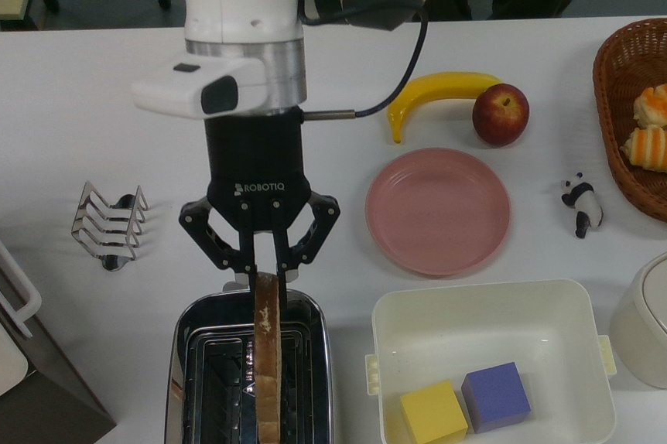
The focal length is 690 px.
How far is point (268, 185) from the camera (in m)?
0.566
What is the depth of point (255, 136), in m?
0.523
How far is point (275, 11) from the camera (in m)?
0.492
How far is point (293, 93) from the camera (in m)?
0.523
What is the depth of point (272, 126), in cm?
52.5
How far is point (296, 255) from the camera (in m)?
0.601
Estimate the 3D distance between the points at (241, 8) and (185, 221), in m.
0.177
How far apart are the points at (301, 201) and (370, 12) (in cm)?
16.3
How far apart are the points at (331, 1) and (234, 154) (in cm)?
14.9
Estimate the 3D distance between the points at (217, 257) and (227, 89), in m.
0.156
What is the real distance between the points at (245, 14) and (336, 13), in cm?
10.5
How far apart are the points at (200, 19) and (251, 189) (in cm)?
13.5
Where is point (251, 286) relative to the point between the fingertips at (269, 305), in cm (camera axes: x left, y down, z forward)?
1.1, -1.7, -2.3
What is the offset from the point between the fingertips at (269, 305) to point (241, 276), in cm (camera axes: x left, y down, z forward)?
1.9, -2.6, -2.4
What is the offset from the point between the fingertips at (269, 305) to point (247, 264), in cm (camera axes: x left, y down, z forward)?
1.2, -3.6, -3.4
